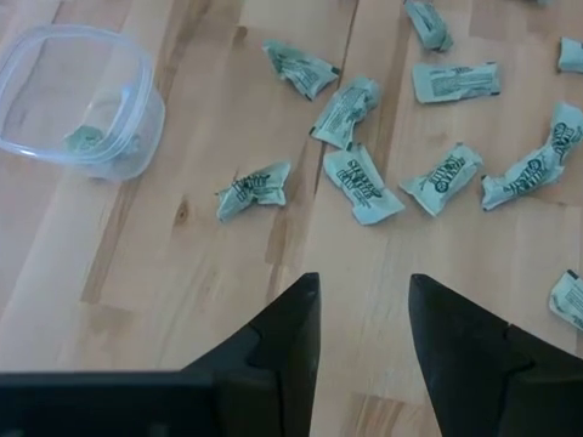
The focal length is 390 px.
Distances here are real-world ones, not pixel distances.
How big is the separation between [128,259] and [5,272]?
79 millimetres

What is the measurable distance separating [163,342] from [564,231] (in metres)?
0.262

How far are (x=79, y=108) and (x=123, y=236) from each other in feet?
0.346

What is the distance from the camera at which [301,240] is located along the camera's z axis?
0.254 metres

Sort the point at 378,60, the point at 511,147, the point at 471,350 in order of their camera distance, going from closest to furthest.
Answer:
the point at 471,350
the point at 511,147
the point at 378,60

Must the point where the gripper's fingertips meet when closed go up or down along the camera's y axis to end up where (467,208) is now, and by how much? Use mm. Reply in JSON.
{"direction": "up", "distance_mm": 27}

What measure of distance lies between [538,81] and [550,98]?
1.6 cm

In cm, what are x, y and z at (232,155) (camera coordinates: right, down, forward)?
(-4.0, -4.3, 27.6)

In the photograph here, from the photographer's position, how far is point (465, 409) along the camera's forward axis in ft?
0.226

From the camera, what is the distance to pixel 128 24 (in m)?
0.317

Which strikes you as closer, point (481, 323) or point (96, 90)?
point (481, 323)

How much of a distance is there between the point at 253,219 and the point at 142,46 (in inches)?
6.47

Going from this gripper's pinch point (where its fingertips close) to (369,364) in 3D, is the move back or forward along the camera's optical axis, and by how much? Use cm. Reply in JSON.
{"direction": "forward", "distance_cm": 12.0}

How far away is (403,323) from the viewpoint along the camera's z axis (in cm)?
23.2

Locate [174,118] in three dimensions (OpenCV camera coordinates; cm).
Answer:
(-8.3, -7.1, 29.0)

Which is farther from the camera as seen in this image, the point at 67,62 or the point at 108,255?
the point at 67,62

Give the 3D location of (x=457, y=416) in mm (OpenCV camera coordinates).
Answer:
(32, 39, 73)

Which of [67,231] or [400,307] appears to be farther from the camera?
[67,231]

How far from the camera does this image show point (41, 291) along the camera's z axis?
0.861 feet

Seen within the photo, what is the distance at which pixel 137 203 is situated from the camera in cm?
27.3

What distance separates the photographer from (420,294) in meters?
0.091

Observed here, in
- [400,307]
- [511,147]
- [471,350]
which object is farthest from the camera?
[511,147]

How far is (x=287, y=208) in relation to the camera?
0.261 m

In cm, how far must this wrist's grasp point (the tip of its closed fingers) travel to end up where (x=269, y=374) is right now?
5.6

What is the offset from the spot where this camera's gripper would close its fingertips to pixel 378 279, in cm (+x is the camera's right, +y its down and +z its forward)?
(3.4, 1.8, 13.4)

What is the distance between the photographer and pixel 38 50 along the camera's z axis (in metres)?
0.318
